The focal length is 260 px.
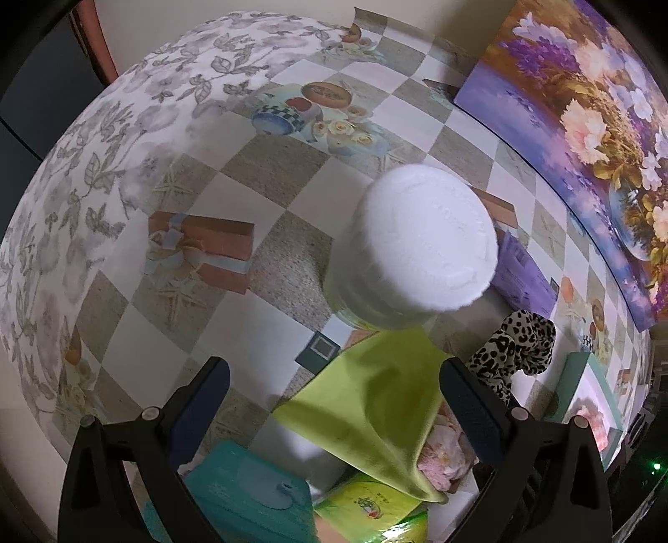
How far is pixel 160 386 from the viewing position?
143 mm

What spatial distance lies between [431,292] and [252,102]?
245 millimetres

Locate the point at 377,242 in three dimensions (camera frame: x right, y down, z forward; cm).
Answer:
(1.2, -1.2, 7.0)

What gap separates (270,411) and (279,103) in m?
0.262

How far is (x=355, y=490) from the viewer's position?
0.399 ft

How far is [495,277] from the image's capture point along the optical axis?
172 millimetres

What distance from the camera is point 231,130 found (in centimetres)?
18.5

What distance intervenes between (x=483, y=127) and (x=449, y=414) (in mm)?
307

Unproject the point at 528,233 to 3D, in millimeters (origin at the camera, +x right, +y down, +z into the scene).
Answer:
(200, -55, 202)

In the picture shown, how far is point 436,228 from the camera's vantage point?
73 mm

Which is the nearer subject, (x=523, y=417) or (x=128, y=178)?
(x=523, y=417)

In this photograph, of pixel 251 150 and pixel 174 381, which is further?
pixel 251 150

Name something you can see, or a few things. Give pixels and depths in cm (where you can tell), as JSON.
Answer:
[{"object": "teal wipes pack", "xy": [250, 492], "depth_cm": 9.3}, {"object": "green packet", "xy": [375, 509]}, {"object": "lime-green cloth", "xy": [375, 401], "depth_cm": 15.0}]

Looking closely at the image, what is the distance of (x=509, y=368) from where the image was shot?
13.9 centimetres

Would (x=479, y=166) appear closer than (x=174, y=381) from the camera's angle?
No

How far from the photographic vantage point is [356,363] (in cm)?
16.1

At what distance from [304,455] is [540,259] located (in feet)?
0.909

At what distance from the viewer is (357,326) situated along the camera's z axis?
0.548 ft
